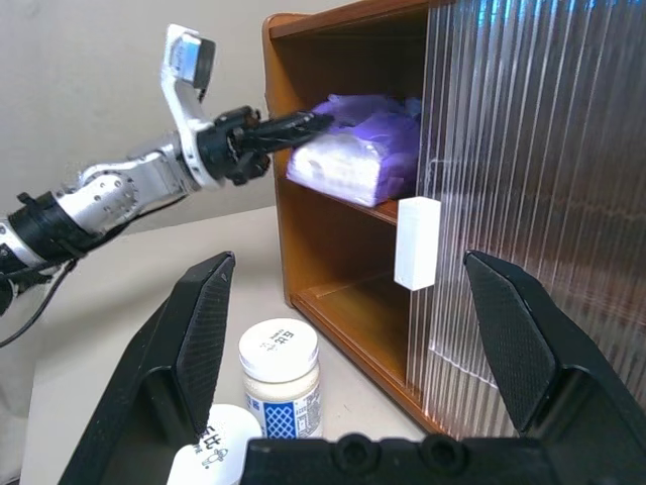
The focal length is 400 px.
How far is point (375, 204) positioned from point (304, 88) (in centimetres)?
16.1

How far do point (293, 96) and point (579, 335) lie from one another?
1.198ft

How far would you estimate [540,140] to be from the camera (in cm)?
18.2

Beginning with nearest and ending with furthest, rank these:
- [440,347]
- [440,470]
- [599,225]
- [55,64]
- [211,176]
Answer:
[440,470]
[599,225]
[440,347]
[211,176]
[55,64]

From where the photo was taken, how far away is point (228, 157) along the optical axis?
1.128ft

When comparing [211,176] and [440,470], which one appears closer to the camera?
[440,470]

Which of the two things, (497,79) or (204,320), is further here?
(497,79)

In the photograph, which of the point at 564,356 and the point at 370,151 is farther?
the point at 370,151

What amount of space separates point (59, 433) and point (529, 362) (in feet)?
1.230

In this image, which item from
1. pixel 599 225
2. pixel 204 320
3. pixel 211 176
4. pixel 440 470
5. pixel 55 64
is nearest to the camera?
pixel 440 470

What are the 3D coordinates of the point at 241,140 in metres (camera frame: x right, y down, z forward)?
(-0.065, -0.086, 0.342)

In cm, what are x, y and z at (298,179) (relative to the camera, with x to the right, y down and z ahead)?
(-1.7, -5.6, 36.1)

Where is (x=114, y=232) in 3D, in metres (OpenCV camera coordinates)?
(-0.186, -0.007, 0.364)

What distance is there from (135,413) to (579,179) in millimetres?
189

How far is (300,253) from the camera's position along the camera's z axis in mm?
445

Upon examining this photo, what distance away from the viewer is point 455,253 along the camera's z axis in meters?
0.240

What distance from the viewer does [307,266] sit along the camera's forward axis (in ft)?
1.493

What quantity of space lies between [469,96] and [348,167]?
0.121 metres

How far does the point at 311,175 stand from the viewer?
34.5 centimetres

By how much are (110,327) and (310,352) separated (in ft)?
0.956

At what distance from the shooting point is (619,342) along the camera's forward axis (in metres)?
0.177

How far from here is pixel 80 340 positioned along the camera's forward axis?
0.429 metres

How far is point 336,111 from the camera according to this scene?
344 millimetres
